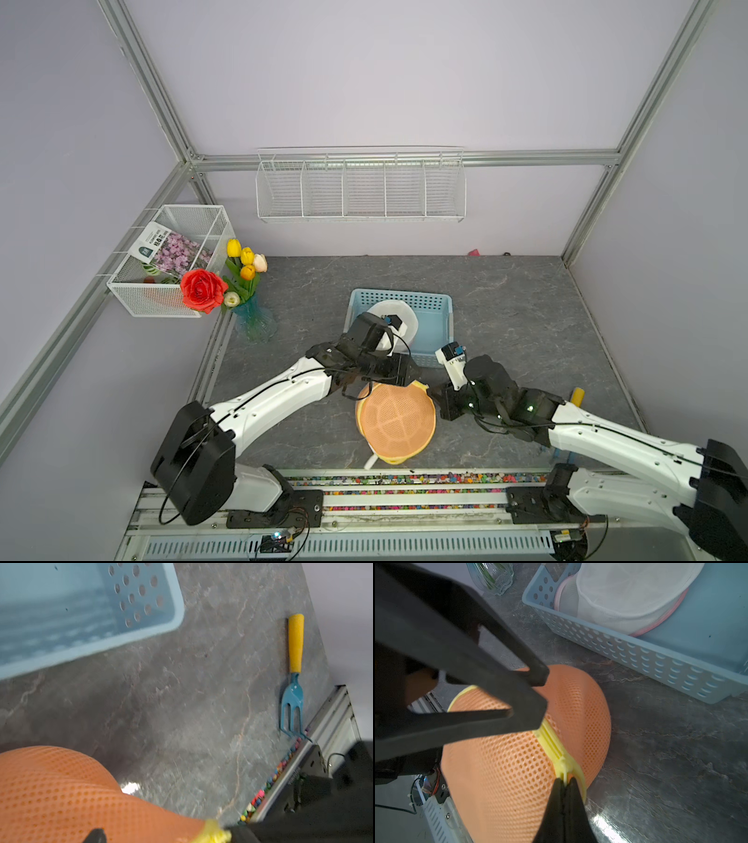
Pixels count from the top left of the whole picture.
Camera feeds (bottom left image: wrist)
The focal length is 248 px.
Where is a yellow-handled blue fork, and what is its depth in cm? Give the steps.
Location: (294, 659)
Edges: (291, 616), (293, 738)
Size in the image = sqrt((293 - 291)^2 + (738 - 616)^2) = 122 px
Real size ≈ 20.3 cm
Depth = focal length * real size / size in the image = 248 * 20.3 / 122 = 41.3 cm
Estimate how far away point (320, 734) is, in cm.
49.0
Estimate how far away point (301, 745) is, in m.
0.442
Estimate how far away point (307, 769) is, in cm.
43.3
